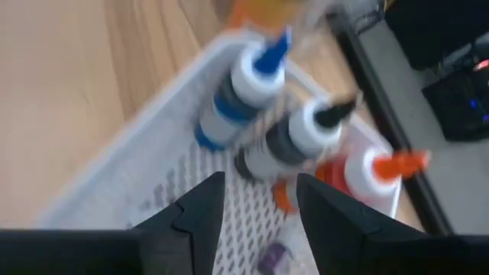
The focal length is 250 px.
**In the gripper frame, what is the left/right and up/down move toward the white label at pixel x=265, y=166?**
right 0.5 centimeters, then down 2.4 centimeters

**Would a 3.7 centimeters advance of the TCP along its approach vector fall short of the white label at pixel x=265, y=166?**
yep

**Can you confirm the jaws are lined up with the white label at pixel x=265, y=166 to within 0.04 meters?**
yep

